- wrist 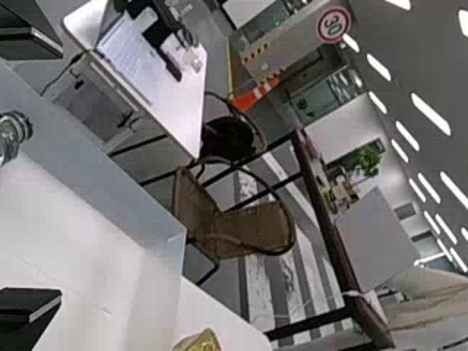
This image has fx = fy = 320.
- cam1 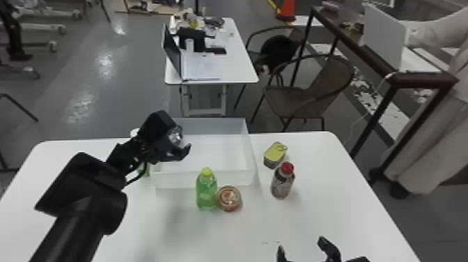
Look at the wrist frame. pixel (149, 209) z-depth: 46 cm
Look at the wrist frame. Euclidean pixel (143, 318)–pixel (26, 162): 25 cm
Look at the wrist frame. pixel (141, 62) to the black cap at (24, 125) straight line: 82 cm
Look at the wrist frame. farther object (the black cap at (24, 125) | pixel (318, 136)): pixel (318, 136)
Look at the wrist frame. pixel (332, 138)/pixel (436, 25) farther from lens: pixel (332, 138)
